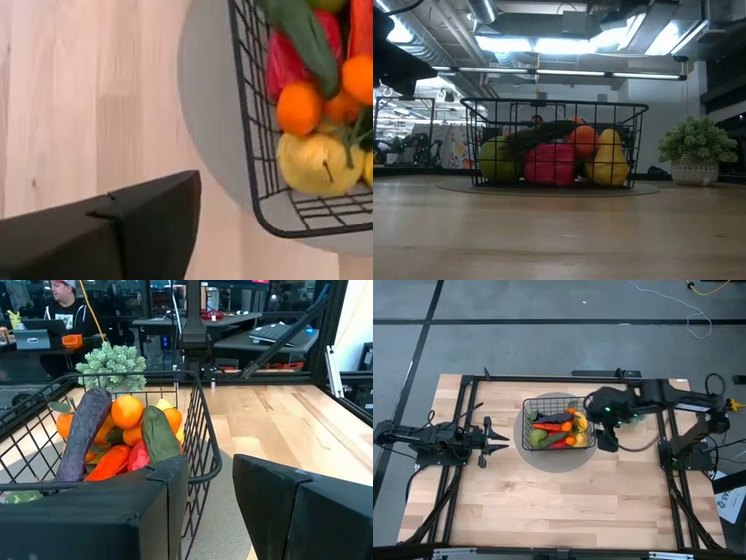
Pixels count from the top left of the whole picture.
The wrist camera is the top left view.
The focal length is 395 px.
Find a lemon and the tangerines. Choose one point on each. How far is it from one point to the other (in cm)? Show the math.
Lemon: at (318, 161), depth ≈ 31.1 cm
Tangerines: at (371, 79), depth ≈ 28.6 cm
Difference in the image plane ≈ 7.0 cm
Depth difference = 31.1 - 28.6 = 2.5 cm
Total distance = sqrt(difference in the image plane^2 + depth difference^2) = sqrt(7.0^2 + 2.5^2) = 7.4 cm
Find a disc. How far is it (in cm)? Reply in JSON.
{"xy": [206, 61], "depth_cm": 40.9}
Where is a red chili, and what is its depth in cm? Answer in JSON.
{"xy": [365, 1], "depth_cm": 32.4}
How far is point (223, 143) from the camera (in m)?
0.396
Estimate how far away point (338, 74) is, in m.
0.304
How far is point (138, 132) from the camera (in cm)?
40.1
